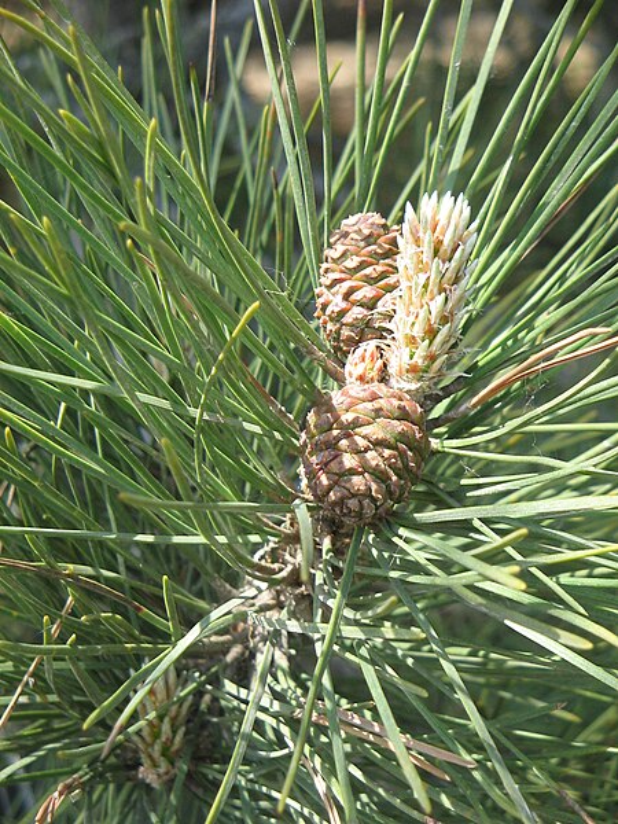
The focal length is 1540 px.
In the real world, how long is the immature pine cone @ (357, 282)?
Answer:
roughly 1.5 in
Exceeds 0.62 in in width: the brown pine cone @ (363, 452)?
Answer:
yep
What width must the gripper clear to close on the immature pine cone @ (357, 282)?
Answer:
roughly 0.8 in
